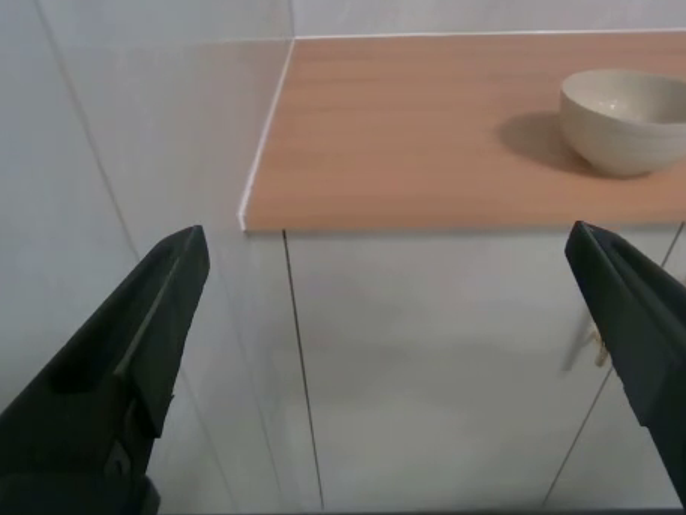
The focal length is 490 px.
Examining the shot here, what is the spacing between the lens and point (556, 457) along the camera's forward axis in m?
0.781

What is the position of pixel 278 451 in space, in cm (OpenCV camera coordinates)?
(-8.0, 23.9, 60.1)

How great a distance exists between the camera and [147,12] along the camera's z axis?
0.258 m

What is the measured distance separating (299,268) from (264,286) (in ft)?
0.144

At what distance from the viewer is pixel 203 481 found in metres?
0.339

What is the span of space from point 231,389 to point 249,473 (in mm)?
119

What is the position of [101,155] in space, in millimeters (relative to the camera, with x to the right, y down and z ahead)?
(-106, -45, 216)

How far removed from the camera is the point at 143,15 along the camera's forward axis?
0.828 ft

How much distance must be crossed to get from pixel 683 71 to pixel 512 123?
0.399 meters

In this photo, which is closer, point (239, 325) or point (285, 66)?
point (239, 325)

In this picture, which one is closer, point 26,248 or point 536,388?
point 26,248

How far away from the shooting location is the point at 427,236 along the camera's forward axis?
18.08 inches

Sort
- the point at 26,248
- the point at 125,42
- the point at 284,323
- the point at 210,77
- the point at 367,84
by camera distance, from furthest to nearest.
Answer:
the point at 367,84, the point at 284,323, the point at 210,77, the point at 125,42, the point at 26,248

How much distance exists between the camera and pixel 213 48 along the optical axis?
1.219 feet

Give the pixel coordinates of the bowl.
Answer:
(638, 120)

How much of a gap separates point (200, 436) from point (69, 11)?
261mm

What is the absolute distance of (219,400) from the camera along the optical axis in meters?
0.372

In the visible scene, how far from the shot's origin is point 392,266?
1.583 feet
